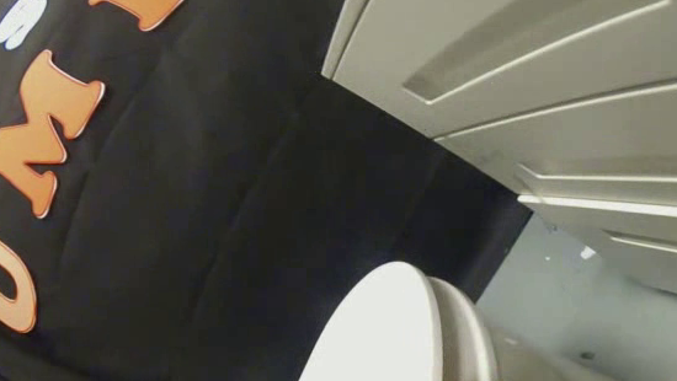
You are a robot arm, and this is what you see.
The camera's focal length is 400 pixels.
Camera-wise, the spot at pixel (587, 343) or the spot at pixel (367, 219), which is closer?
The spot at pixel (587, 343).

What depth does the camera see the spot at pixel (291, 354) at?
Approximately 43.3in.

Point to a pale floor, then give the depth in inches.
(661, 328), 18.0in

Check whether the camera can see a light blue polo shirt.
Nope.

